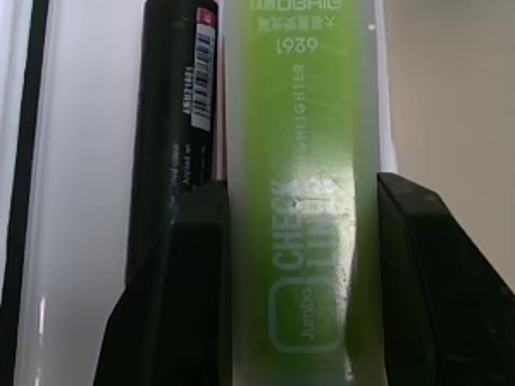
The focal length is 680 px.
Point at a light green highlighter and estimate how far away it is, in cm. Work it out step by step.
Position in the image: (298, 54)
Edge pixels: (233, 212), (375, 209)
Size in the image = sqrt((375 - 233)^2 + (212 - 209)^2) = 142 px
Physical size ≈ 2.2 cm
Distance from the camera = focal length * physical size / size in the image = 680 * 2.2 / 142 = 10.5 cm
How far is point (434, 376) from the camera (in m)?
0.075
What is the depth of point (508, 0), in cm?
17.2
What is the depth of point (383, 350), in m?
0.101
